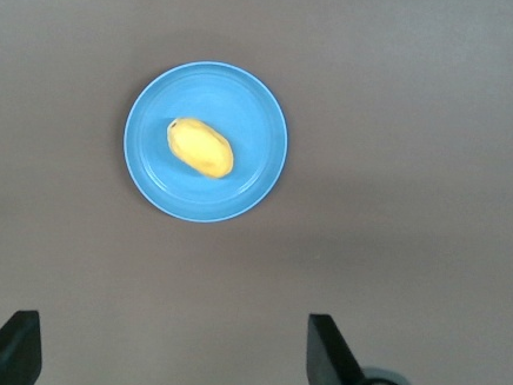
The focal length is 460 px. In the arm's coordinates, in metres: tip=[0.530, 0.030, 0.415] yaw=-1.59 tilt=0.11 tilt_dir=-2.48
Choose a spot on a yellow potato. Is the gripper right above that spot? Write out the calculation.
Yellow potato: at (195, 144)
Spot straight below the gripper: (173, 147)
Offset right in the image ~ 0.025 m
Offset up in the image ~ 0.004 m
Image right, in the arm's axes = (cos(yaw), sin(yaw)) = (cos(-1.59), sin(-1.59)) = (-0.019, -1.000)
Image up, in the arm's axes = (-sin(yaw), cos(yaw)) = (1.000, -0.019)
Move = offset right * image right + offset up * image up = 0.025 * (-0.019, -1.000) + 0.004 * (1.000, -0.019) = (0.004, -0.025) m
New position = tip + move = (0.530, 0.030) + (0.004, -0.025) = (0.534, 0.005) m
Distance to move = sqrt(0.004**2 + (-0.025)**2) = 0.025 m
Lined up (within 0.02 m)? 0.025 >= 0.02, so no
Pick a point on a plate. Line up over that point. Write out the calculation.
Plate: at (213, 92)
Spot straight below the gripper: (173, 147)
Offset right in the image ~ 0.050 m
Offset up in the image ~ 0.060 m
Image right, in the arm's axes = (cos(yaw), sin(yaw)) = (cos(-1.59), sin(-1.59)) = (-0.019, -1.000)
Image up, in the arm's axes = (-sin(yaw), cos(yaw)) = (1.000, -0.019)
Move = offset right * image right + offset up * image up = 0.050 * (-0.019, -1.000) + 0.060 * (1.000, -0.019) = (0.059, -0.051) m
New position = tip + move = (0.530, 0.030) + (0.059, -0.051) = (0.589, -0.021) m
Distance to move = sqrt(0.059**2 + (-0.051)**2) = 0.078 m
Lined up before moving (within 0.02 m)? 0.078 >= 0.02, so no
